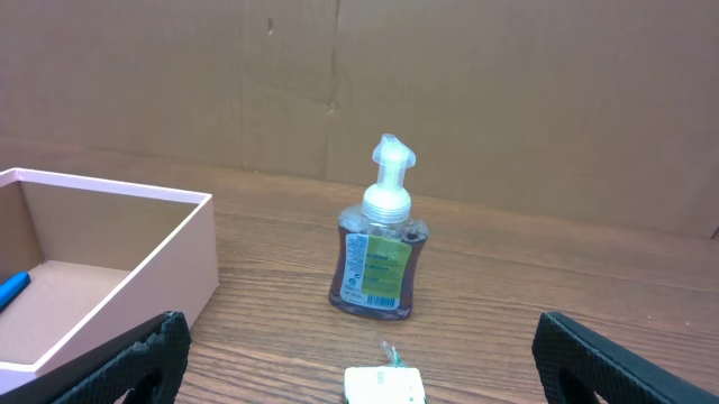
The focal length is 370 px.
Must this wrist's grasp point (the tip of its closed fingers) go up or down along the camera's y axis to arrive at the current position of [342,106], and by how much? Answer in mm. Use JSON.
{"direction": "up", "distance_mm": 185}

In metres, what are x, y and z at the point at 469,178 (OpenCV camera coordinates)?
(0.189, -0.036, 0.610)

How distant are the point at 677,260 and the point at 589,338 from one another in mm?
625

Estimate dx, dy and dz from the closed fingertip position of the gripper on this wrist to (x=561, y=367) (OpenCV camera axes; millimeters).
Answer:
(47, 3, -12)

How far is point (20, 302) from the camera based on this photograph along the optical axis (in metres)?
0.320

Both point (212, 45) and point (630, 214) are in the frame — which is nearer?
point (212, 45)

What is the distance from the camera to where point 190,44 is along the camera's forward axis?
0.561 m

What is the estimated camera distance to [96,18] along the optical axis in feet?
1.831

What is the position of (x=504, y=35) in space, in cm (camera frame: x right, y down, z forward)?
(21.0, -23.4, 51.2)

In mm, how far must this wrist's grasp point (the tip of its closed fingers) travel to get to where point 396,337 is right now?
261

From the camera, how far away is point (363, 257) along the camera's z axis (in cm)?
32.5

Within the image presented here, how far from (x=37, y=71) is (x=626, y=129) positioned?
95.3 centimetres

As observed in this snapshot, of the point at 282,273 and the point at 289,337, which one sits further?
the point at 282,273

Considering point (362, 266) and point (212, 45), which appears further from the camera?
point (212, 45)

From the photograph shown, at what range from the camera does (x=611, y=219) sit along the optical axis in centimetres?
61.3

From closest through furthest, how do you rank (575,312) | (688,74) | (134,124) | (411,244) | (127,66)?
(411,244), (575,312), (688,74), (127,66), (134,124)

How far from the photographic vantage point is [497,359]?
1.069ft

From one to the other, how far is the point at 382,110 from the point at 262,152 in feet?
0.714

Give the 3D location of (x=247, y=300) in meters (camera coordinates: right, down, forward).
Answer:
(-0.107, 0.098, 0.358)

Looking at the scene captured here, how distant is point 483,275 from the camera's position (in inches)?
17.34

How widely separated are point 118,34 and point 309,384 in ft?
1.959

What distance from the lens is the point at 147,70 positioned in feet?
1.923

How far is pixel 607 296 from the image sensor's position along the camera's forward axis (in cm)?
43.0

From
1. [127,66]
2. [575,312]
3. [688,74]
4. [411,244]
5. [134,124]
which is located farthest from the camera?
[134,124]

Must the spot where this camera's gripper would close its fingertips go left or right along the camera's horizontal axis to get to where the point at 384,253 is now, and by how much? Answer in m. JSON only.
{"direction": "right", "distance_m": 0.025}

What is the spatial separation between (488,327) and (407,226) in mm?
142

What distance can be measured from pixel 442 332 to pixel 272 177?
394 mm
